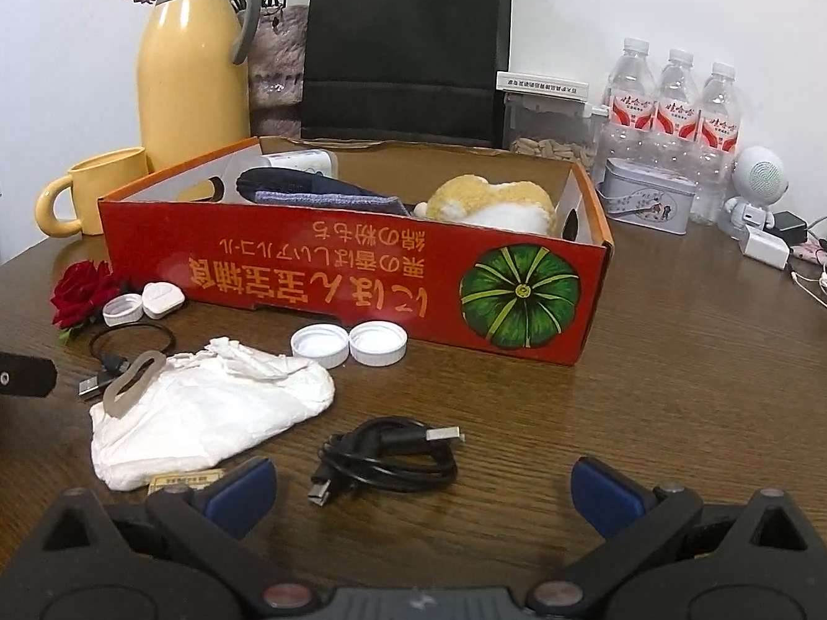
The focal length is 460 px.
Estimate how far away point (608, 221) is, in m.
0.48
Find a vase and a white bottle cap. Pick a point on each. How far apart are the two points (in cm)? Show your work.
Vase: at (276, 54), depth ≈ 50.0 cm
White bottle cap: at (376, 343), depth ≈ 23.9 cm
Offset in the image plane ≈ 42.1 cm
Depth offset = 50.0 - 23.9 = 26.1 cm
Total distance = √(offset in the image plane² + depth offset²) = √(42.1² + 26.1²) = 49.5 cm
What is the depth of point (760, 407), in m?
0.22
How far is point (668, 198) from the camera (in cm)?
45.5
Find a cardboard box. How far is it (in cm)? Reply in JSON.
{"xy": [455, 284], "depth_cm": 22.9}
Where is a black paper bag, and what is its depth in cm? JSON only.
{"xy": [407, 46], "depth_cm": 46.8}
